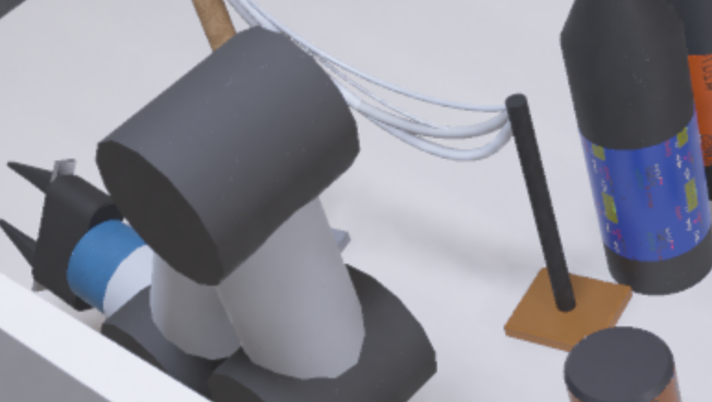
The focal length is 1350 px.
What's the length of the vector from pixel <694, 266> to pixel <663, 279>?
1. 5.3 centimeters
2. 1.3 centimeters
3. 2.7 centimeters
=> 3. 2.7 centimeters
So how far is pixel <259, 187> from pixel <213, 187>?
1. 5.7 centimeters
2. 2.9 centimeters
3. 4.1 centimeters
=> 2. 2.9 centimeters
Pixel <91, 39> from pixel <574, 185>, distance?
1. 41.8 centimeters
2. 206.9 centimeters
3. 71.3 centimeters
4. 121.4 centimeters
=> 3. 71.3 centimeters
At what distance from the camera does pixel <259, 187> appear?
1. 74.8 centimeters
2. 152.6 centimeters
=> 1. 74.8 centimeters
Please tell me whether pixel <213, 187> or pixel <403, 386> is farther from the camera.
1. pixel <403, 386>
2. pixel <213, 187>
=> 1. pixel <403, 386>
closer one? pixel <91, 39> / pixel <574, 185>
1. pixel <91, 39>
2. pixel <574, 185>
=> 2. pixel <574, 185>
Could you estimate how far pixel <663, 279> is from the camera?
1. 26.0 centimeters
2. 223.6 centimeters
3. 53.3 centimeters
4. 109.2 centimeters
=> 4. 109.2 centimeters
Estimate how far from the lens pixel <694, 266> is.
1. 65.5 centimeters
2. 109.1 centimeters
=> 2. 109.1 centimeters
